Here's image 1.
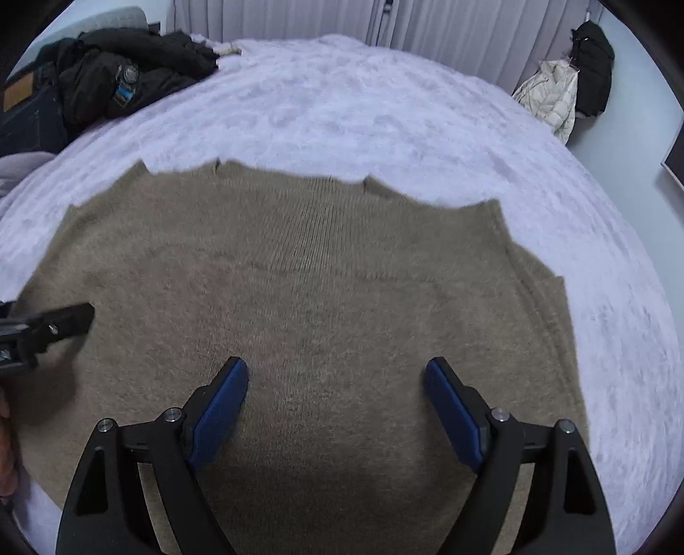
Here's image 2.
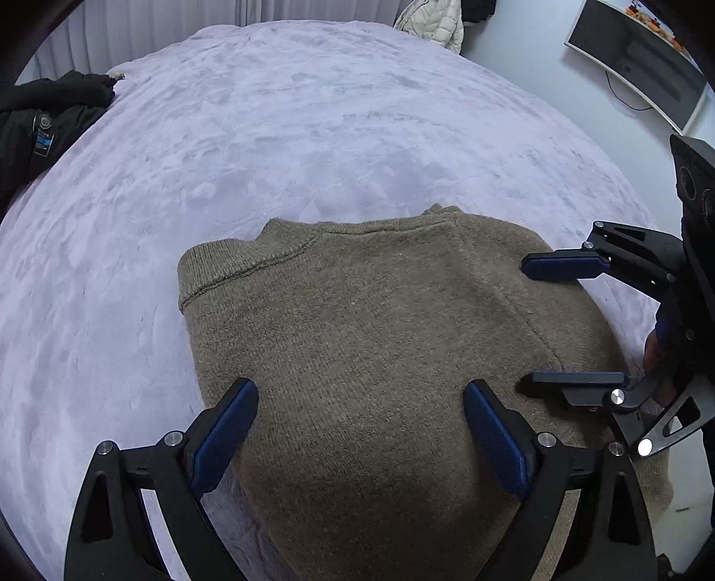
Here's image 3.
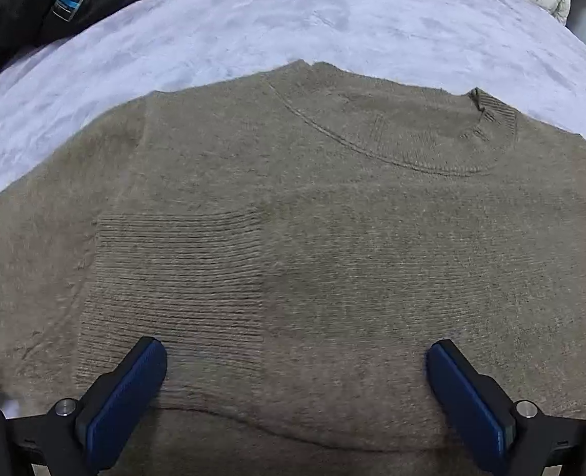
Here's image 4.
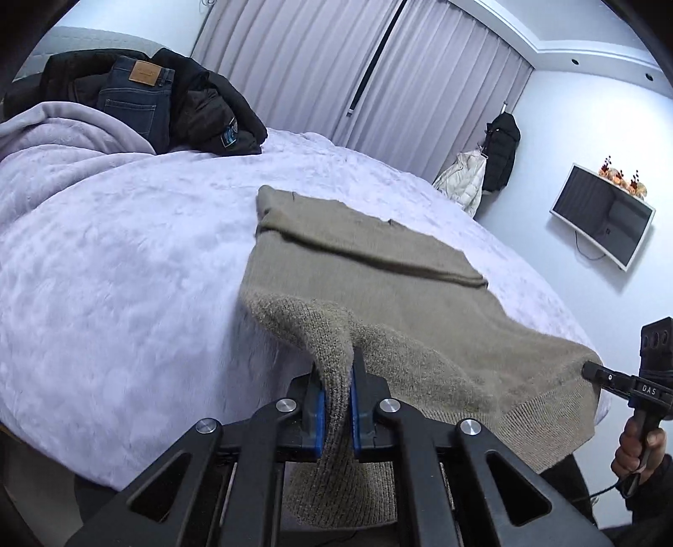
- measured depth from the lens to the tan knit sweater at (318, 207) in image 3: 14cm
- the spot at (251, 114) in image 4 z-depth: 62cm
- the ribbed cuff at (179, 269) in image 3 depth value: 12cm
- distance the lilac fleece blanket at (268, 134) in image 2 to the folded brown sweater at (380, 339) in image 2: 23cm
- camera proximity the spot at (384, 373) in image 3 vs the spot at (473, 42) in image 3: the spot at (384, 373) in image 3
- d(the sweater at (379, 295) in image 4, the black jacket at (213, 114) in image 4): 63cm
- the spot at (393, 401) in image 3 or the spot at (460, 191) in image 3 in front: the spot at (393, 401) in image 3
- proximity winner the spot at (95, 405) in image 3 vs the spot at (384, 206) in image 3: the spot at (95, 405) in image 3
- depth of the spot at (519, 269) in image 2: 15cm
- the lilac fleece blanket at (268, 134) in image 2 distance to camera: 22cm
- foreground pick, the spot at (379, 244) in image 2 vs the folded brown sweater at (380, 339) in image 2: the folded brown sweater at (380, 339) in image 2
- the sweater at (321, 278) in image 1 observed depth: 15cm
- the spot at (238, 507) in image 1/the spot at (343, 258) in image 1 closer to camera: the spot at (238, 507) in image 1
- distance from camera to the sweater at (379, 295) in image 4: 31cm
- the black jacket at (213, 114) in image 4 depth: 52cm
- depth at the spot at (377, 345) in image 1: 12cm
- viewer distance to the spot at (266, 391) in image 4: 16cm
